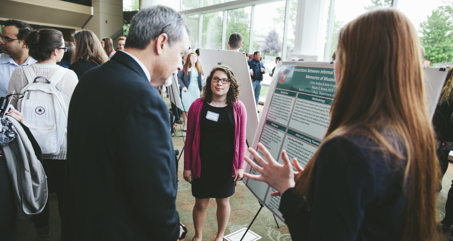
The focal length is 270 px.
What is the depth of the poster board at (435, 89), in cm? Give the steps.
Endpoints: (431, 66), (431, 119)
True size: about 24.1 cm
Size in pixels = 119 - 66 = 53 px
Distance from the camera = focal length * true size / size in pixels = 270 * 24.1 / 53 = 122.8 cm
